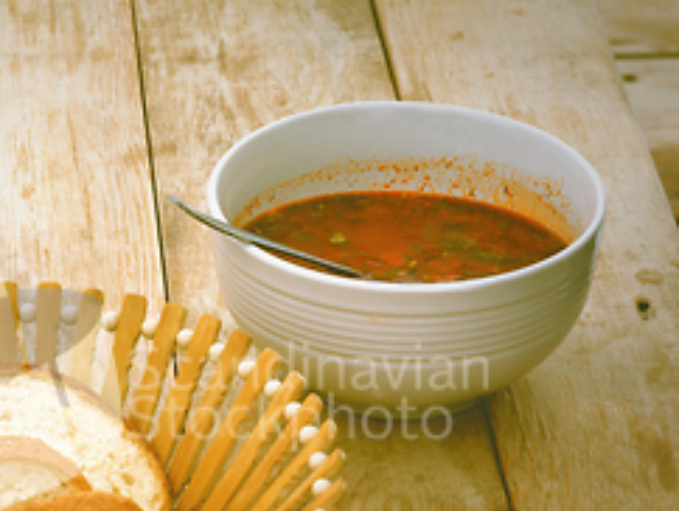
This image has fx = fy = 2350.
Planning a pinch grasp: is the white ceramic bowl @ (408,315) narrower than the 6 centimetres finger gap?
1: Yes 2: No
2

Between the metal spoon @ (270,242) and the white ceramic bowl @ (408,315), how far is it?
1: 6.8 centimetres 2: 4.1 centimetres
1

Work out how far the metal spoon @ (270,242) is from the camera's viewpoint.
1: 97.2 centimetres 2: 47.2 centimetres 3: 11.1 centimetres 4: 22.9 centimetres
1

